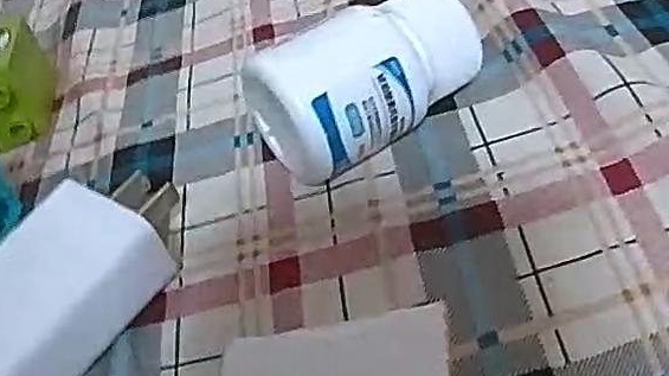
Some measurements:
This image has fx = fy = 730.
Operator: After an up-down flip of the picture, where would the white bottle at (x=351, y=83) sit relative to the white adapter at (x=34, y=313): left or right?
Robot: Right
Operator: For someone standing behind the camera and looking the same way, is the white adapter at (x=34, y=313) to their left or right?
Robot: Left
